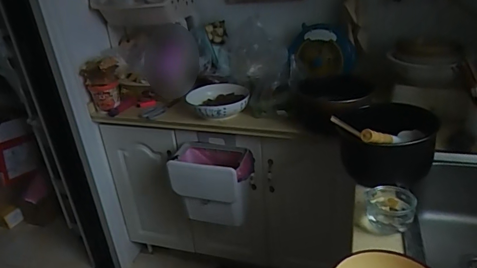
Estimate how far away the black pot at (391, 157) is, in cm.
91.4
